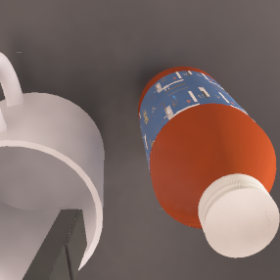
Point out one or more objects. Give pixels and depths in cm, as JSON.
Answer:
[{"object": "mug", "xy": [11, 184], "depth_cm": 32.2}, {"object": "bottle", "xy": [208, 161], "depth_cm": 19.1}]

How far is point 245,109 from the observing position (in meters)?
0.318

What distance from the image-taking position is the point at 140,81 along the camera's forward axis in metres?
0.306

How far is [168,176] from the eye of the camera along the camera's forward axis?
0.205 meters

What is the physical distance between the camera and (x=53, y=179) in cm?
32.3
